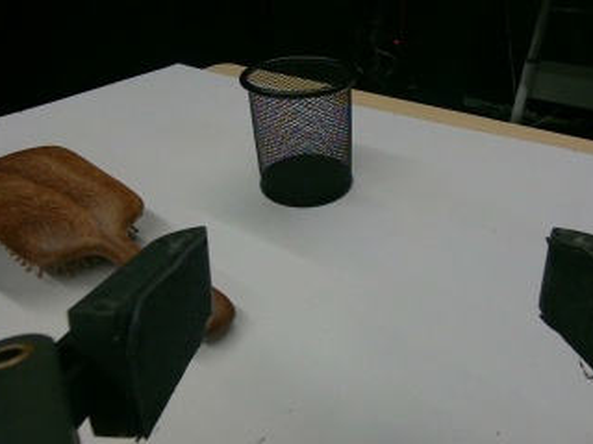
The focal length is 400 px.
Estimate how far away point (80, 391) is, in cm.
6.0
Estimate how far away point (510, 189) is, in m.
0.352
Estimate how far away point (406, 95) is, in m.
2.123
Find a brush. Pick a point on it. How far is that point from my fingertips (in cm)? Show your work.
Where the fingertips would meet: pixel (372, 244), depth ≈ 11.2 cm
Brush: pixel (50, 209), depth ≈ 26.2 cm
Ahead = object depth - fingertip depth = 26.2 - 11.2 = 15.0 cm
Right of the fingertips ≈ -19.8 cm
Down from the fingertips ≈ -1.4 cm
Distance = sqrt(ahead^2 + right^2 + down^2) = sqrt(15.0^2 + (-19.8)^2 + (-1.4)^2) = 24.9 cm
